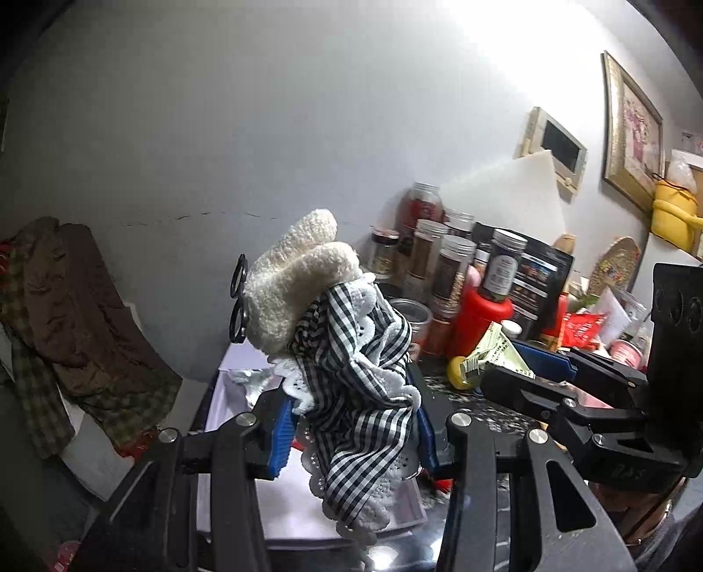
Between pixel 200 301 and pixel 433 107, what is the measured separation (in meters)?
0.746

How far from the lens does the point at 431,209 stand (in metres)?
0.515

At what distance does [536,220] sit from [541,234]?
0.142 feet

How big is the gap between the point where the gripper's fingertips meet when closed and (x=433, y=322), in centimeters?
37.9

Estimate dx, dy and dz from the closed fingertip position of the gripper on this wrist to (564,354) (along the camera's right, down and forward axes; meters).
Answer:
(0.147, 0.004, 0.009)

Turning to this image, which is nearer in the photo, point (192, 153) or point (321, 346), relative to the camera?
point (321, 346)

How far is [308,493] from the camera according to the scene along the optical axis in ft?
0.816

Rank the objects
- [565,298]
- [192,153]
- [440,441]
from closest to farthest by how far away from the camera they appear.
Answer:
[440,441] → [565,298] → [192,153]

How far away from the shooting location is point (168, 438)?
0.199 feet

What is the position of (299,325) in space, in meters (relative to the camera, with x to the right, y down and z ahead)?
(-0.020, 0.011, 0.102)

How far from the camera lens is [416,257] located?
48.7 cm

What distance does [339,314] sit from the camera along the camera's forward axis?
92mm

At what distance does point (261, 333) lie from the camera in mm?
102

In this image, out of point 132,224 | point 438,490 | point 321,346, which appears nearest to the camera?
point 321,346

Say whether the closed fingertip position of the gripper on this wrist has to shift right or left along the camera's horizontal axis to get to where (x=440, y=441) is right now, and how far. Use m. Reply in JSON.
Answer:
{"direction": "right", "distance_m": 0.028}

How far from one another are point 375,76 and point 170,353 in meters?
0.959

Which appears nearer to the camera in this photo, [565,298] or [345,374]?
[345,374]

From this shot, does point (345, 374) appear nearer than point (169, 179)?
Yes

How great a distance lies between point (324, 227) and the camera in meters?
0.113

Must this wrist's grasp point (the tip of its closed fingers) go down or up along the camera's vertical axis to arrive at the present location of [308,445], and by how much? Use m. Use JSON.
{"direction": "down", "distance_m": 0.029}

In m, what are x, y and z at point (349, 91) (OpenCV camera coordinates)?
(-0.003, -0.427, 0.440)

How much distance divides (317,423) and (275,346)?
1.39 inches

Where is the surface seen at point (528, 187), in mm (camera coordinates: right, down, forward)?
(434, -269, 513)

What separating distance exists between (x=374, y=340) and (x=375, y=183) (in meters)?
0.514

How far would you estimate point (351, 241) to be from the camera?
597 millimetres

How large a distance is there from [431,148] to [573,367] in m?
0.524

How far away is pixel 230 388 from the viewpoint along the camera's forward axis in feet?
1.083
